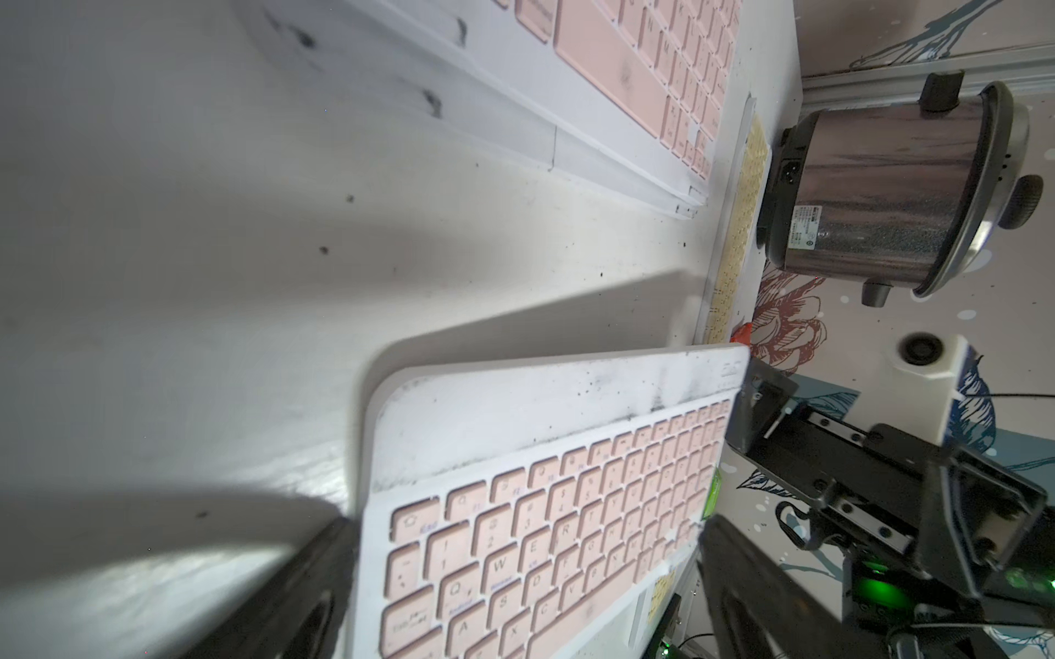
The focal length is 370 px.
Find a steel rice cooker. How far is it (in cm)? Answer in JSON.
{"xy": [890, 188], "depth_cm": 37.6}
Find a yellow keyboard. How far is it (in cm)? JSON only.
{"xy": [742, 193], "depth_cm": 35.0}
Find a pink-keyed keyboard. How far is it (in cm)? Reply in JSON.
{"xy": [548, 513], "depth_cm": 13.5}
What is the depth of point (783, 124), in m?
0.475
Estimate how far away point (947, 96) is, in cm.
36.1
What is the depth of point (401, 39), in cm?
7.3
